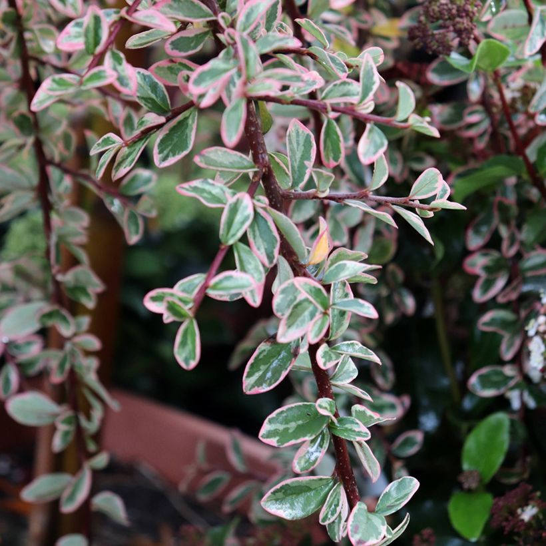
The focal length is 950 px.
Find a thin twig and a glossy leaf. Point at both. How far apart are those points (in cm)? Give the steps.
Thin twig: at (301, 271), depth: about 25.9 cm
Glossy leaf: at (297, 497), depth: about 27.1 cm
Difference across the image: about 6.4 cm
Depth difference = 27.1 - 25.9 = 1.2 cm
Straight-line distance = sqrt(difference across the image^2 + depth difference^2) = sqrt(6.4^2 + 1.2^2) = 6.5 cm
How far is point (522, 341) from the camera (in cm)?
39.0
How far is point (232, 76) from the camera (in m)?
0.238
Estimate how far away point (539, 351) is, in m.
0.340
